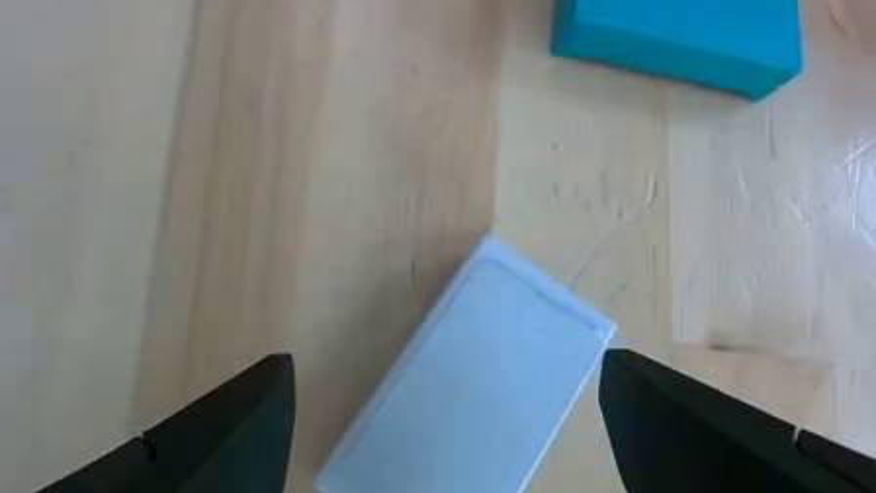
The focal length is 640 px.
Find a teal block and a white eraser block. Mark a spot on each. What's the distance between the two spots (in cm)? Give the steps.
Teal block: at (673, 0), depth ≈ 15.8 cm
White eraser block: at (438, 452), depth ≈ 12.3 cm
Gap in the image plane ≈ 11.9 cm
Depth gap = 15.8 - 12.3 = 3.5 cm
Total distance = √(gap in the image plane² + depth gap²) = √(11.9² + 3.5²) = 12.4 cm
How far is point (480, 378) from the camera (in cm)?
12.8
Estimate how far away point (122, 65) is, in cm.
14.7
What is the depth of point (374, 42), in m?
0.160
